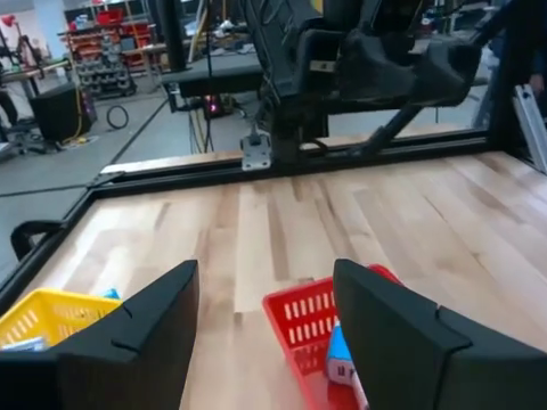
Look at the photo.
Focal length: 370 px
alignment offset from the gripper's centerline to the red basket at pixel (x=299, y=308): right: 4 cm, down: 13 cm
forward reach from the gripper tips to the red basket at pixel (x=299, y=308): 16 cm
